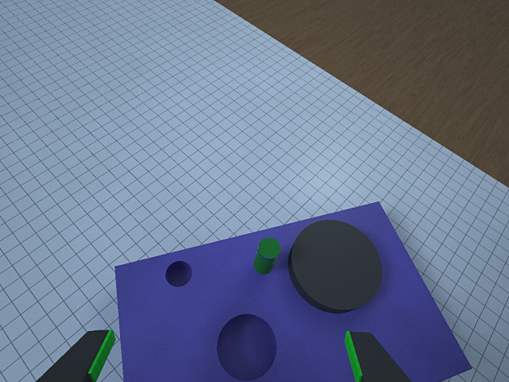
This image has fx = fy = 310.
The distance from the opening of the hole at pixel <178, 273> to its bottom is 1.1 centimetres.
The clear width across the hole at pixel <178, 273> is 1.4 centimetres.
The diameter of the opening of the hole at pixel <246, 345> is 2.9 centimetres.
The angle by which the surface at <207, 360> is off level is 0°.
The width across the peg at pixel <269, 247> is 1.1 centimetres.
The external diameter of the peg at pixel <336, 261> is 4.9 centimetres.
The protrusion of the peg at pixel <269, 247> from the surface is 2.7 centimetres.
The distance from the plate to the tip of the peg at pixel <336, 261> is 1.1 centimetres.
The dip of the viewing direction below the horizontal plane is 59°.
